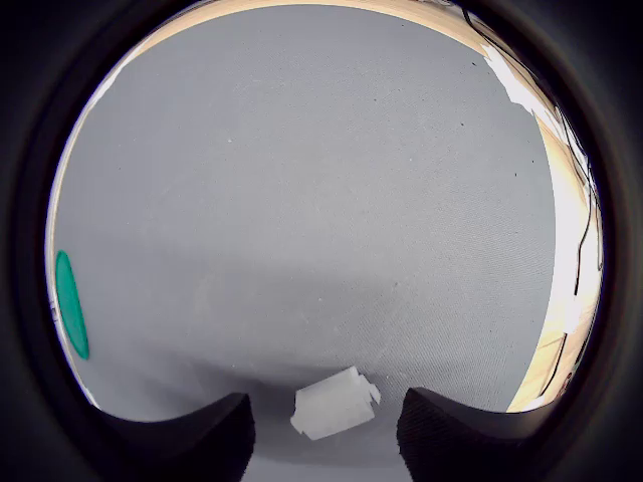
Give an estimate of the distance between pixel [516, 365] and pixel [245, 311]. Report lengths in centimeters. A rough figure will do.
14
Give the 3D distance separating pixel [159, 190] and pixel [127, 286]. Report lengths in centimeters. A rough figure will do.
5
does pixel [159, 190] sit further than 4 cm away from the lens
Yes
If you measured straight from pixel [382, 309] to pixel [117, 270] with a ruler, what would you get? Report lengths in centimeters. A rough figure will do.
12
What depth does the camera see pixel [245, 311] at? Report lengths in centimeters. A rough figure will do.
9
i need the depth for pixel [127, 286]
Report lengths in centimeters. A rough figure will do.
9
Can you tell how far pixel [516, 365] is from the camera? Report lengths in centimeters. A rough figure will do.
10
